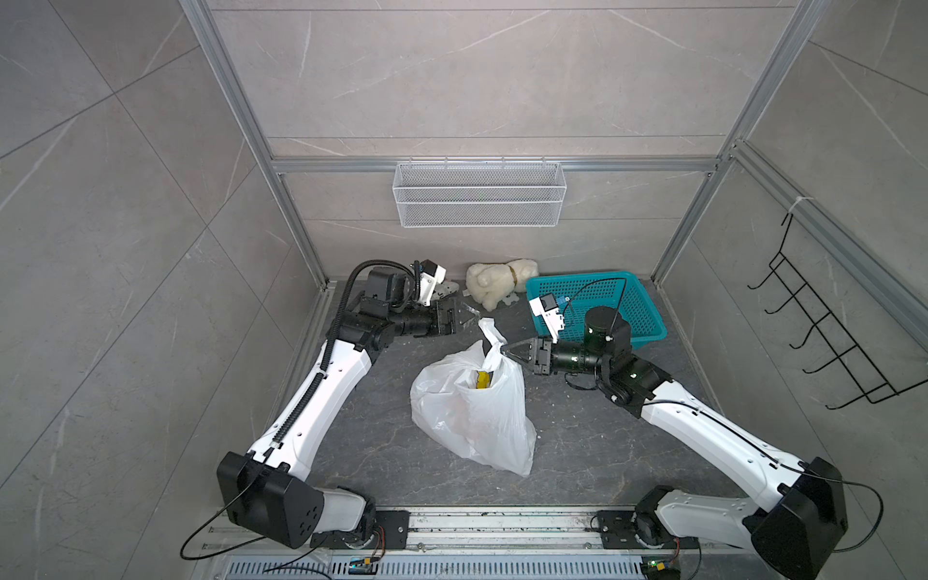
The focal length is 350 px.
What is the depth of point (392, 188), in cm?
86.4
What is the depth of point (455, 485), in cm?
81.4
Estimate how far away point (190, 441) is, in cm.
70.9
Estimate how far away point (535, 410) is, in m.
0.931
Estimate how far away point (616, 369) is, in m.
0.584
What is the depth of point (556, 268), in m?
1.227
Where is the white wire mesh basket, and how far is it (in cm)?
(494, 200), 95.7 cm
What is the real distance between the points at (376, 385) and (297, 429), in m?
0.546
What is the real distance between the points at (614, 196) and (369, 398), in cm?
90.2
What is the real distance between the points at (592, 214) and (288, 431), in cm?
97.2
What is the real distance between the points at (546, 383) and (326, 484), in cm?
60.6
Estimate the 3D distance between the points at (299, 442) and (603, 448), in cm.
71.7
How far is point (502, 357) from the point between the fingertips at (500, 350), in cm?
1.6
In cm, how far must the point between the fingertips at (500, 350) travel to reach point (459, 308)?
11.8
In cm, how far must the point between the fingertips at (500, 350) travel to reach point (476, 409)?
13.3
